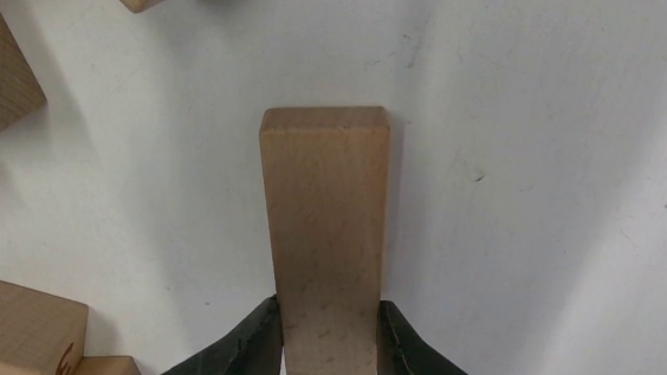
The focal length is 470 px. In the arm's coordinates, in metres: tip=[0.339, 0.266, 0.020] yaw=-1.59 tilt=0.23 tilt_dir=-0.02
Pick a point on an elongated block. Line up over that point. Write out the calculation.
Elongated block: pixel (325, 155)
Going straight down, the gripper lands at: (330, 308)
Offset right in the picture ≈ 0.001 m
Offset up in the picture ≈ 0.057 m
Picture right, in the arm's axes = (cos(yaw), sin(yaw)) = (cos(-1.59), sin(-1.59)) = (-0.019, -1.000)
Picture up, in the arm's axes = (-sin(yaw), cos(yaw)) = (1.000, -0.019)
Move = offset right * picture right + offset up * picture up = 0.001 * (-0.019, -1.000) + 0.057 * (1.000, -0.019) = (0.057, -0.002) m
Target = tip + move = (0.339, 0.266) + (0.057, -0.002) = (0.396, 0.264) m
Length of the move = sqrt(0.057^2 + (-0.002)^2) = 0.057 m
Lined up to begin with (within 0.02 m)? 0.057 >= 0.02, so no
